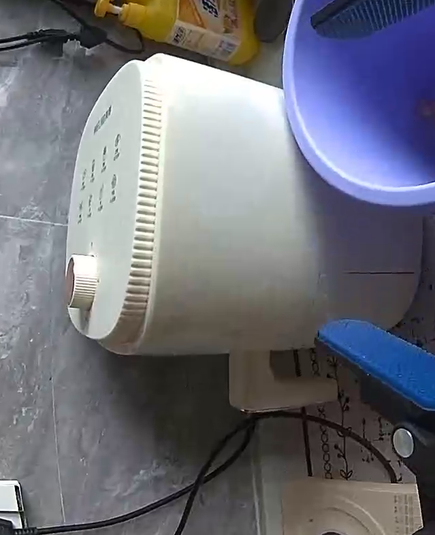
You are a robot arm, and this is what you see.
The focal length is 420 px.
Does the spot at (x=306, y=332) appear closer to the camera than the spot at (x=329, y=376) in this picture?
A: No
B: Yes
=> B
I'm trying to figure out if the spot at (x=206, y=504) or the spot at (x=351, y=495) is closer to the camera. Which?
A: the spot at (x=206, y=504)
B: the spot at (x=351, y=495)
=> B
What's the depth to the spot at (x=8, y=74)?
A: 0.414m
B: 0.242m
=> A
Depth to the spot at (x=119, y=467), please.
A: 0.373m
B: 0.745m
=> A
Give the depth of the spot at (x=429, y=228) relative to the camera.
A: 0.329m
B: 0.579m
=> A
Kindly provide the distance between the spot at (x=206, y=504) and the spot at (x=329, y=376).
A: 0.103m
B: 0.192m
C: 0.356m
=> B
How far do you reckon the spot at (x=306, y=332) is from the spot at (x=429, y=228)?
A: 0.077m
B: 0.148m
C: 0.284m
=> B
